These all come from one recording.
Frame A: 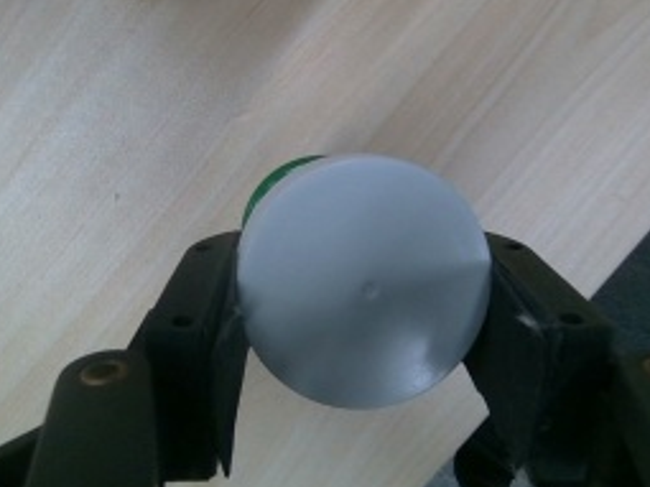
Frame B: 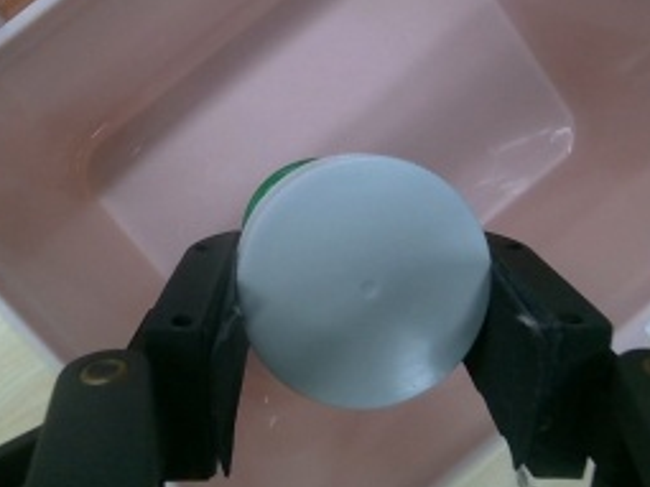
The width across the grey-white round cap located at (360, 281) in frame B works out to 3.9 centimetres.
